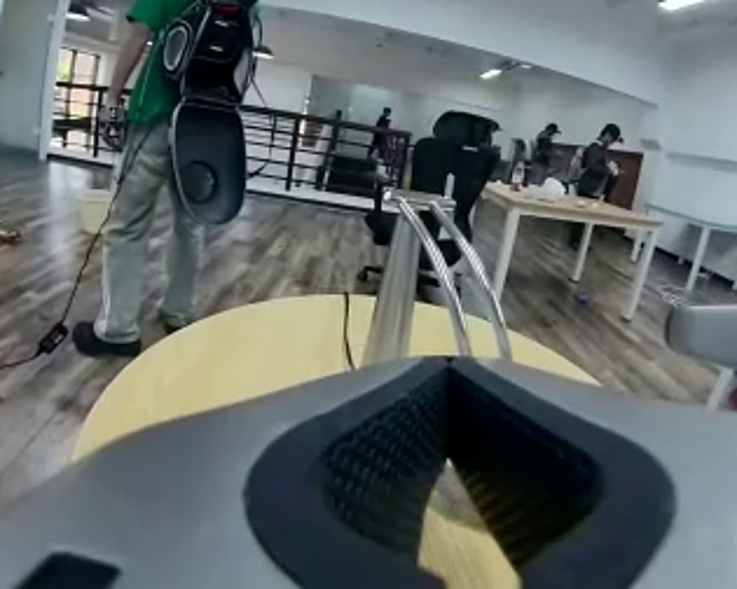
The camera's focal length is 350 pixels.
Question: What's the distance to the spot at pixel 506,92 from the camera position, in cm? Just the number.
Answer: 493.5

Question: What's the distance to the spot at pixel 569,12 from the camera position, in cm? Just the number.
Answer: 286.2

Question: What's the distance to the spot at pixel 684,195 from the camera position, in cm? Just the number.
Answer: 335.8

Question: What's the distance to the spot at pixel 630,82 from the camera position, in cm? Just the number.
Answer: 320.5

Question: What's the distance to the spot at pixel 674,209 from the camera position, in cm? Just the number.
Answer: 353.0

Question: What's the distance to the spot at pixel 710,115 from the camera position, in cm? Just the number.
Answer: 268.5

